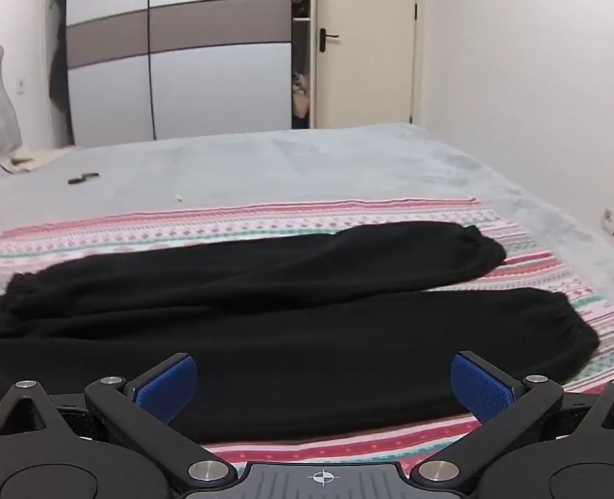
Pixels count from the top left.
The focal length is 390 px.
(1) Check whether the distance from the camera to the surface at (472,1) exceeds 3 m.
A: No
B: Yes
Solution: A
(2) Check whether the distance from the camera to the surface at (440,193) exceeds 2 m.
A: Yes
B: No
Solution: B
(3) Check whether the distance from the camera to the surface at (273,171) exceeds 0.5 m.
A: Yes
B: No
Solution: A
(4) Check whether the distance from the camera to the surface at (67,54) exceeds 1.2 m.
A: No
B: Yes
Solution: B
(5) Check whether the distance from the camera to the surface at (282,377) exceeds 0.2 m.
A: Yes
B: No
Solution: A
